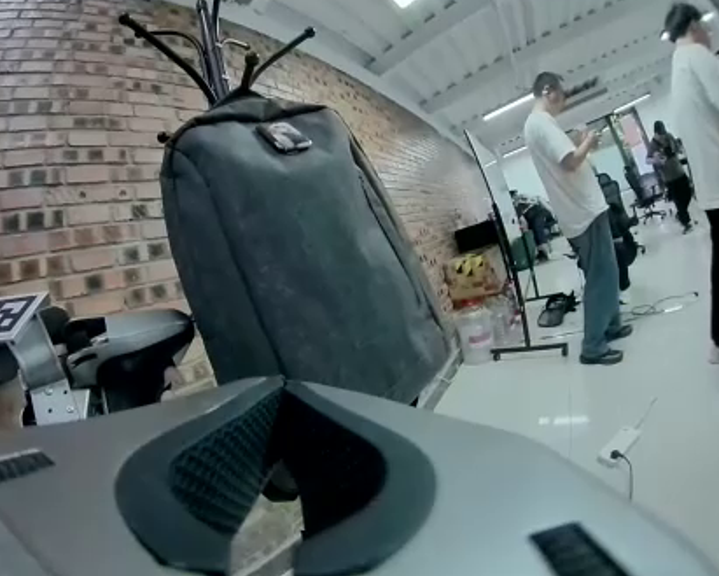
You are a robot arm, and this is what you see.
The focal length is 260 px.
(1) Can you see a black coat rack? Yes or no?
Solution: Yes
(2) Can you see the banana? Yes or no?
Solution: No
